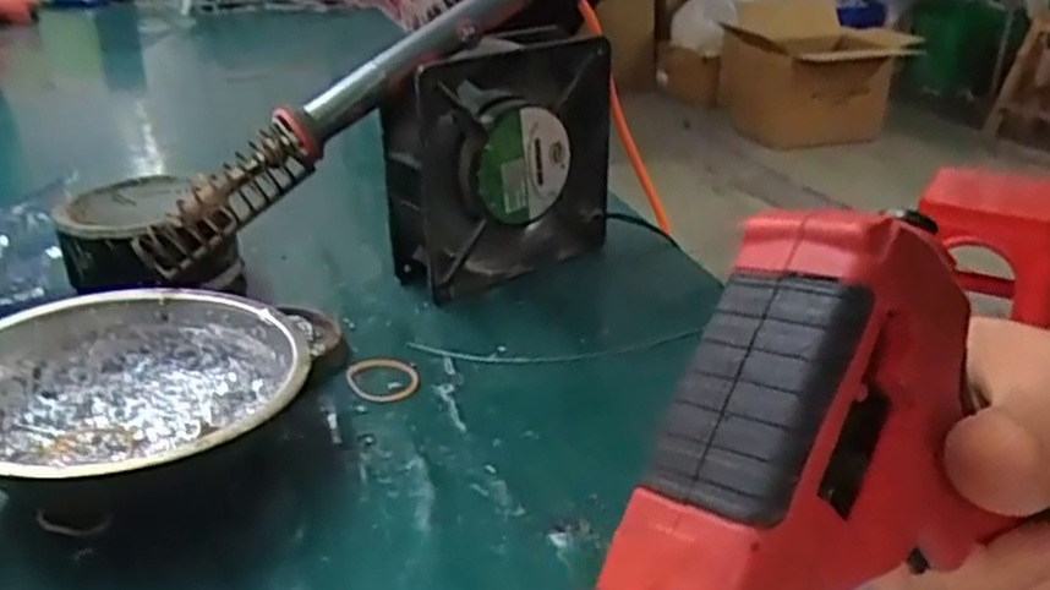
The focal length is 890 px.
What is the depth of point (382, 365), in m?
0.383
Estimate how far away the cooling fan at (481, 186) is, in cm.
46.3
